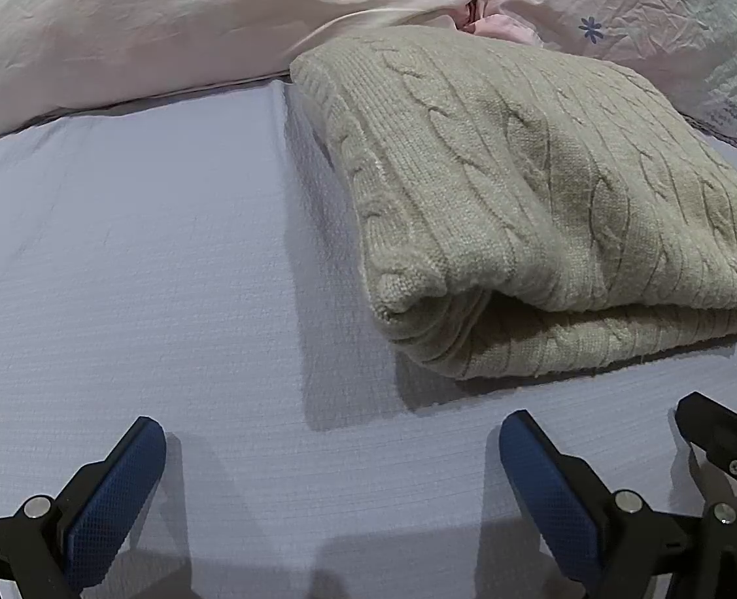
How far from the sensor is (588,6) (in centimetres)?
25.0

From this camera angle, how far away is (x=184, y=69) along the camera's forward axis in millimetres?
238

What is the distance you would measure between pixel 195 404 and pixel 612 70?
0.271 m

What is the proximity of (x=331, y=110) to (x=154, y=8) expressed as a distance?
0.213 metres

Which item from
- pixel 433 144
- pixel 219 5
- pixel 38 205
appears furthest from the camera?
pixel 219 5

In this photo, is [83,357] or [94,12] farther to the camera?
[94,12]

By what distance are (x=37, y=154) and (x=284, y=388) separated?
0.261 m

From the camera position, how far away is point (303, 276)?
147mm

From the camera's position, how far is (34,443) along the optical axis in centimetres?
9.6

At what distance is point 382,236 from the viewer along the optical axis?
0.300 feet

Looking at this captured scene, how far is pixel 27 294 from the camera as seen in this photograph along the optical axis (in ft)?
0.428

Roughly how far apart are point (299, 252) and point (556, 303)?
95mm

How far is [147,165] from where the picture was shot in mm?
189

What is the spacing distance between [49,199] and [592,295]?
0.261 meters

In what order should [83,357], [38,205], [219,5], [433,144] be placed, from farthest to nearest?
[219,5] → [38,205] → [83,357] → [433,144]

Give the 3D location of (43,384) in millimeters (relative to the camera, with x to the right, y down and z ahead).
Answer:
(-117, 31, 109)

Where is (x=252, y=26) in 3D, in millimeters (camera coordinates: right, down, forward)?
(-77, -192, 228)

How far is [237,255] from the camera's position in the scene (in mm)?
152

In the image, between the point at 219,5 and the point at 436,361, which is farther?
the point at 219,5

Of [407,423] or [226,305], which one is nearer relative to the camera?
[407,423]

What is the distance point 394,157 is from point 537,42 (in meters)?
0.300

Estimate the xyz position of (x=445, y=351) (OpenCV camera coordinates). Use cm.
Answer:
(2.0, 1.4, 10.5)

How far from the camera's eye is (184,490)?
97 mm
